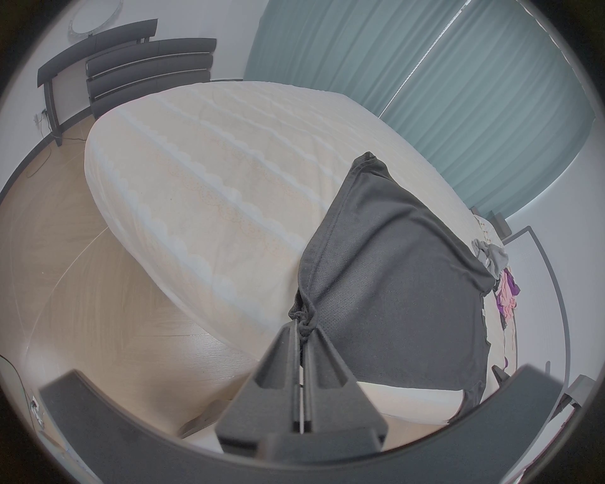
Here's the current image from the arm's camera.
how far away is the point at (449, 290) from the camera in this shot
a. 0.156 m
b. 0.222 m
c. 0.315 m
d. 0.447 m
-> b. 0.222 m
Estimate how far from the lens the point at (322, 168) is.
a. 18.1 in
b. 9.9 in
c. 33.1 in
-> b. 9.9 in
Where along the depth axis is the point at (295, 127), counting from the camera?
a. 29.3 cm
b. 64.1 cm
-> a. 29.3 cm
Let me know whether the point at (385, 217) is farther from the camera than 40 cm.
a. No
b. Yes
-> a. No
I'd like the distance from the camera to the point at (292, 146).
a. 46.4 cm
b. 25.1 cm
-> b. 25.1 cm
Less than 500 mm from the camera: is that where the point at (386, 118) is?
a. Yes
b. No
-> b. No
